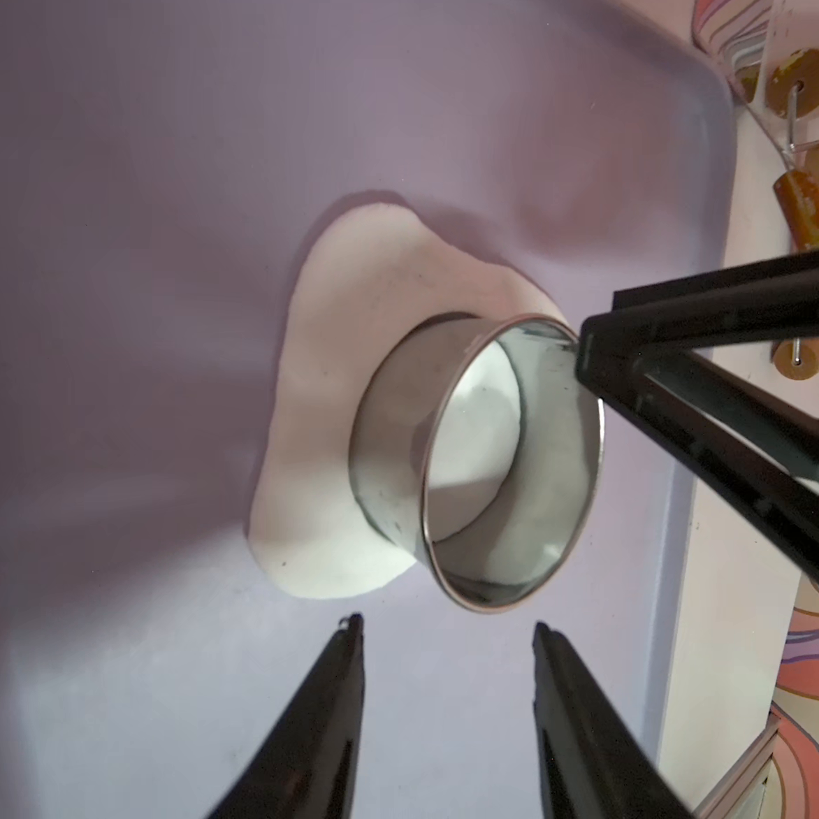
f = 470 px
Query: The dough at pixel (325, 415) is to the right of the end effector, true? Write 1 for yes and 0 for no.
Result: 0
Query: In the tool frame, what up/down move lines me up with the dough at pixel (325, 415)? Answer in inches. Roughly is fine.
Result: 1 up
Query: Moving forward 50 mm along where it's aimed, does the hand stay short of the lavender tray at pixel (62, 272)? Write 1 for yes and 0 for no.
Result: 0
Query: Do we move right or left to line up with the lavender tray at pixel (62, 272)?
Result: left
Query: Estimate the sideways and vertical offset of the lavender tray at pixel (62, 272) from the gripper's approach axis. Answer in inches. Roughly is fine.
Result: 3 to the left, then 3 up
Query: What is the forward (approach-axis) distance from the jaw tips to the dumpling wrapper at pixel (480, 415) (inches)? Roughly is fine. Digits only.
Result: 3
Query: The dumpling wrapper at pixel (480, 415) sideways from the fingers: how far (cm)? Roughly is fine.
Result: 1 to the right
